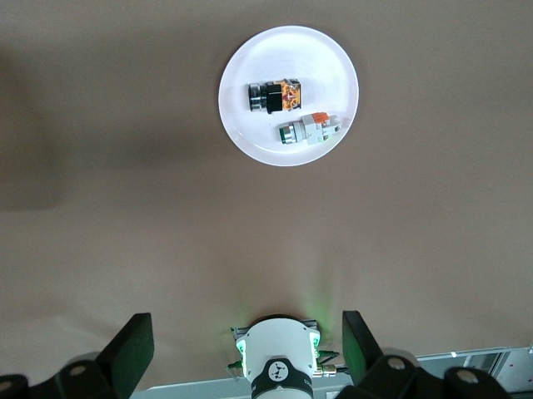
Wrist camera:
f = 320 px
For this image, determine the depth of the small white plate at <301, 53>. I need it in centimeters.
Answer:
40.4 centimeters from the camera.
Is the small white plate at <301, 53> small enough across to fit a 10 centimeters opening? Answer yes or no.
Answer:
No.
